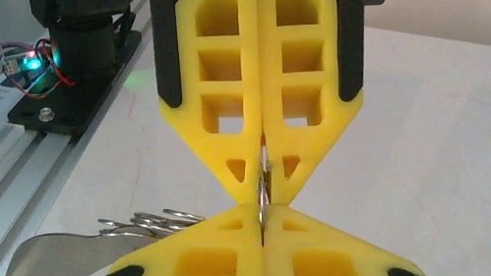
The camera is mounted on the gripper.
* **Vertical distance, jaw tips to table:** 174 mm
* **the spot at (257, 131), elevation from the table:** 191 mm
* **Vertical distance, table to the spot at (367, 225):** 0 mm
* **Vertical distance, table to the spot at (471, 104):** 0 mm
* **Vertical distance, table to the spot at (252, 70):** 204 mm
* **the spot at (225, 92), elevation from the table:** 198 mm
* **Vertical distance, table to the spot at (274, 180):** 181 mm
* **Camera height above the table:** 253 mm
